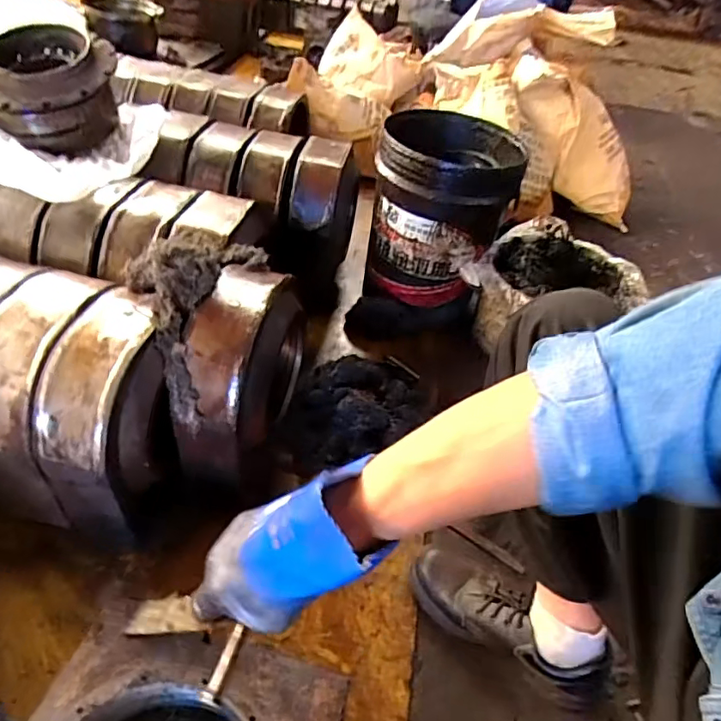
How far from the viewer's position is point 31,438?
619 mm

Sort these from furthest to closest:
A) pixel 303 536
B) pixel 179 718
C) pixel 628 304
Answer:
pixel 628 304 > pixel 179 718 > pixel 303 536

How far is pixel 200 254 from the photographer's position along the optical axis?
70.6cm

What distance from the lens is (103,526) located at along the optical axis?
2.409ft

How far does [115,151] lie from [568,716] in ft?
3.785

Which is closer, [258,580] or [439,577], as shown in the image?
[258,580]

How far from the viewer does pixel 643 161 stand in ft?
7.074

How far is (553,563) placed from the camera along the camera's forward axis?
0.597 m

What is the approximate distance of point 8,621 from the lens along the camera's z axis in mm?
692

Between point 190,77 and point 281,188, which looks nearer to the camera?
point 281,188

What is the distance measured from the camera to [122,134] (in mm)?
1014

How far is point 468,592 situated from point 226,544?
0.402 m

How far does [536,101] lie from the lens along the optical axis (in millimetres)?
1560

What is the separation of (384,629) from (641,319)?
57.2 centimetres

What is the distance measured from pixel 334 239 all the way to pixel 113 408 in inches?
25.75

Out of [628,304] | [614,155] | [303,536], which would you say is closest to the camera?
[303,536]

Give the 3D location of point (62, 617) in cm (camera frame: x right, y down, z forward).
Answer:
(-39.1, 33.8, 67.9)

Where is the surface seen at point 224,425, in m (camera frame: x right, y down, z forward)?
(-0.179, 0.086, 0.691)

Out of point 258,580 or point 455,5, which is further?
point 455,5

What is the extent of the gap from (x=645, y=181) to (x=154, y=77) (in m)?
1.736

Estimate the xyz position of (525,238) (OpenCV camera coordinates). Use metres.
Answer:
(0.366, -0.270, 1.197)

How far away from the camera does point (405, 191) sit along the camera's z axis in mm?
1023

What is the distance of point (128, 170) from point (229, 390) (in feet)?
1.653
